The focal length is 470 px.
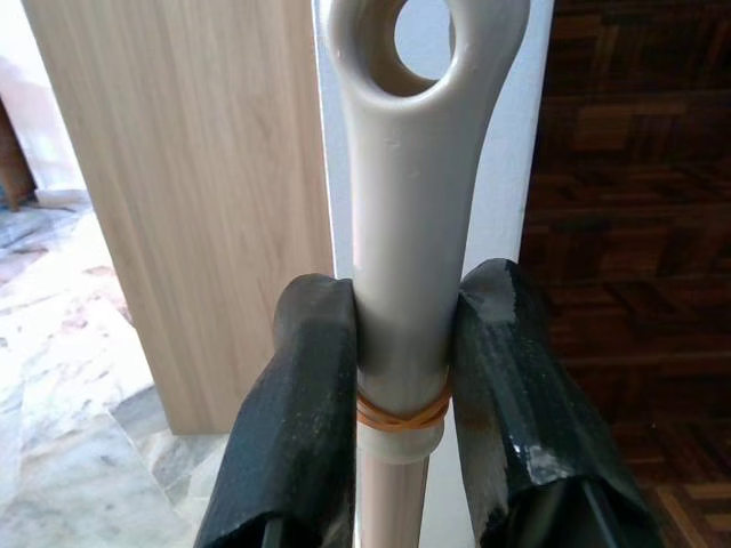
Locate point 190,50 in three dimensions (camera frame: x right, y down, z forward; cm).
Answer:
(-25.5, -31.8, 65.9)

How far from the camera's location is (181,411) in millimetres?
1063

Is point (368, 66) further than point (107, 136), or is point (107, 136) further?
point (107, 136)

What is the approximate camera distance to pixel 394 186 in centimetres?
7.1

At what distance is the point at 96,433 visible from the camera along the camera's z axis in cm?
112.4

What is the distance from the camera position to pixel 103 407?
1.202 metres

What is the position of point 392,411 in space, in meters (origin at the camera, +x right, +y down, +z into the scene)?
(0.005, 0.029, 0.097)

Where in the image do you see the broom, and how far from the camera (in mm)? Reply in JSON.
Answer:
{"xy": [406, 217], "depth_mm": 73}

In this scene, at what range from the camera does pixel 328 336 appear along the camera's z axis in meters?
0.075

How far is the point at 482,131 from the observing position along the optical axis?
6.8 centimetres

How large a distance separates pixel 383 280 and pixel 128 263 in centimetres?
90.5

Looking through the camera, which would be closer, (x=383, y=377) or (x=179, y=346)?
(x=383, y=377)

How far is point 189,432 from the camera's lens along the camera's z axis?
109.8cm

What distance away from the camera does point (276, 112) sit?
707 millimetres

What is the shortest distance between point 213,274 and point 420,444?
0.818 m

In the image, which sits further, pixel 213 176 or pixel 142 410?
pixel 142 410

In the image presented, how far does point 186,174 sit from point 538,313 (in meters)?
0.781

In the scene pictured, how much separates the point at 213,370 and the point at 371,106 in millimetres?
1006
